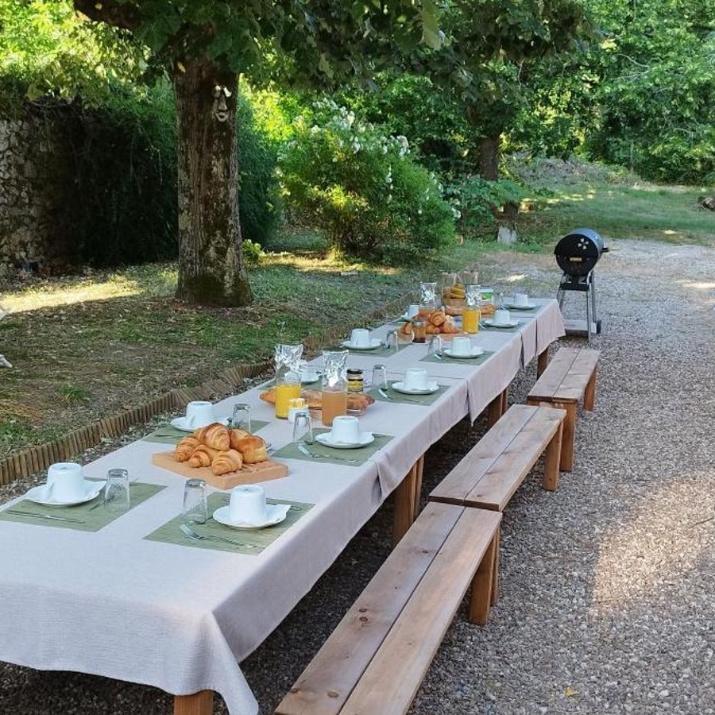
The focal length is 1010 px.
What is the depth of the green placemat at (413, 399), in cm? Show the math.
Opposite edges: (368, 392), (444, 393)
Actual size ≈ 29.7 cm
Size in the image = √((444 − 368)² + (393 − 392)²) = 76 px
Distance from the camera = focal length × actual size / size in the image = 1010 × 29.7 / 76 = 394.7 cm
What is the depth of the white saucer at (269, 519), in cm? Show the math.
Opposite edges: (212, 518), (287, 515)
Actual size ≈ 19.2 cm
Size in the image = √((287 − 212)² + (518 − 515)²) = 75 px
Distance from the camera = focal length × actual size / size in the image = 1010 × 19.2 / 75 = 258.6 cm
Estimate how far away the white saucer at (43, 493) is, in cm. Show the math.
Opposite edges: (23, 498), (103, 489)
Actual size ≈ 21.4 cm
Size in the image = √((103 − 23)² + (498 − 489)²) = 81 px
Distance from the camera = focal length × actual size / size in the image = 1010 × 21.4 / 81 = 266.8 cm
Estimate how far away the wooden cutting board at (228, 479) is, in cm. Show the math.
Opposite edges: (153, 464), (289, 473)
Actual size ≈ 39.2 cm
Size in the image = √((289 − 153)² + (473 − 464)²) = 136 px
Distance from the camera = focal length × actual size / size in the image = 1010 × 39.2 / 136 = 291.1 cm
